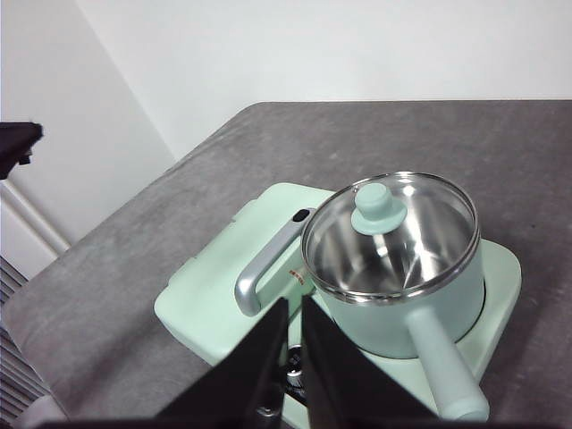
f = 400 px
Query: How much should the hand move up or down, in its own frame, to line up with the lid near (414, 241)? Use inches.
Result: Down: 3.4 inches
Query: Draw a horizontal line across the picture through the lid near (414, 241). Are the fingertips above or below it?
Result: Below
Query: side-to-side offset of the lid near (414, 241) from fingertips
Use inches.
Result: Right: 4.3 inches
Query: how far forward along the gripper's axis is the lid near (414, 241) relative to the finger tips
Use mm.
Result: ~229 millimeters
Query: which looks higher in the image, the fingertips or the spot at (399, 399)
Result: The fingertips
